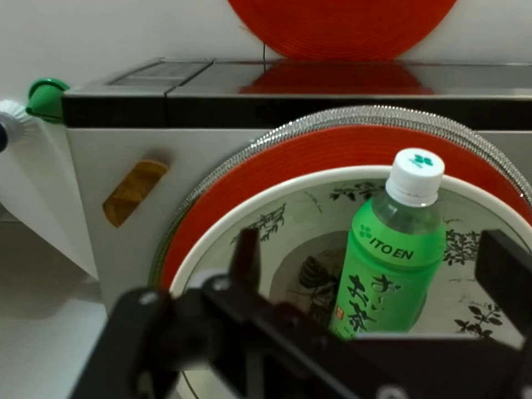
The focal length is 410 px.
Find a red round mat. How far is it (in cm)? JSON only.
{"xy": [293, 148], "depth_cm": 32.8}
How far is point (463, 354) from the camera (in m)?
0.09
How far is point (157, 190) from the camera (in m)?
0.36
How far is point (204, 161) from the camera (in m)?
0.35
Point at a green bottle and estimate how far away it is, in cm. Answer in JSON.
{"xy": [393, 265], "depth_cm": 25.3}
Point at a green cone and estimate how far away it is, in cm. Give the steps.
Location: (47, 101)
Endpoints: (43, 120), (51, 78)
Span in pixels = √((51 − 43)² + (120 − 78)²) = 43 px
Real span ≈ 6.5 cm
Depth = focal length × real span / span in pixels = 410 × 6.5 / 43 = 62.0 cm
